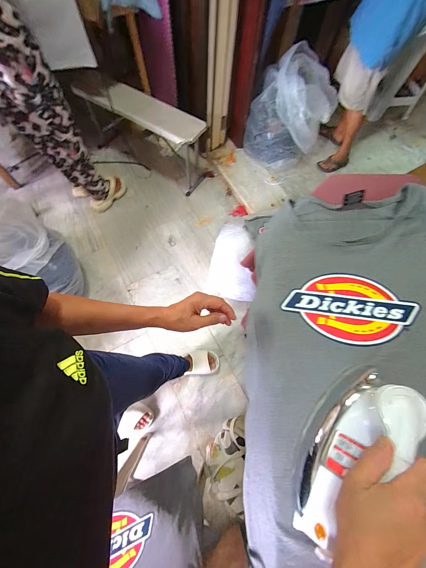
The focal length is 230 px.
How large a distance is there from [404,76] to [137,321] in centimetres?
257.0

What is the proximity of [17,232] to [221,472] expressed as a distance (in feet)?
4.250

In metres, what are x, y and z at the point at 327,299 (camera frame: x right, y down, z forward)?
(0.216, 0.029, 0.428)

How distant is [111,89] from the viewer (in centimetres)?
121.1

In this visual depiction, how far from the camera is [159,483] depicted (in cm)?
64.2

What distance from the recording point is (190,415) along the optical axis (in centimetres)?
108.2

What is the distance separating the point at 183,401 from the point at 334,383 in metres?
0.917

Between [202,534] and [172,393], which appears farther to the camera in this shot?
[172,393]

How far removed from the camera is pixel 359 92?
133.8cm

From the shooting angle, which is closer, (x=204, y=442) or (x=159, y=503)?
(x=159, y=503)

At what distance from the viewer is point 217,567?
2.481ft

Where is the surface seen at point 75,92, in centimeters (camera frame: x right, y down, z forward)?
(-81.7, -114.0, 134.3)

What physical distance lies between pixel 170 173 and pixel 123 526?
5.664 feet

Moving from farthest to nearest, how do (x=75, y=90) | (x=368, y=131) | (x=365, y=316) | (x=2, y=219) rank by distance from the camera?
(x=368, y=131)
(x=75, y=90)
(x=2, y=219)
(x=365, y=316)

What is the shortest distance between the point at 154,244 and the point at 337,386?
1.269 meters

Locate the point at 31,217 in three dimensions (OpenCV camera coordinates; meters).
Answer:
(-0.814, -0.298, 1.015)

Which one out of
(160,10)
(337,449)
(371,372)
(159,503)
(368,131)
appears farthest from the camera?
(368,131)

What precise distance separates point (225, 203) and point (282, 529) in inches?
58.75

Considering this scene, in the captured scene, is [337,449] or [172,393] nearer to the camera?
[337,449]

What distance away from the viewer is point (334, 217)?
1.623ft

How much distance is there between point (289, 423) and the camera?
1.166 ft

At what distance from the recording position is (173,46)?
126.4cm

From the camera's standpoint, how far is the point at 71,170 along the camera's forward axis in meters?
1.265
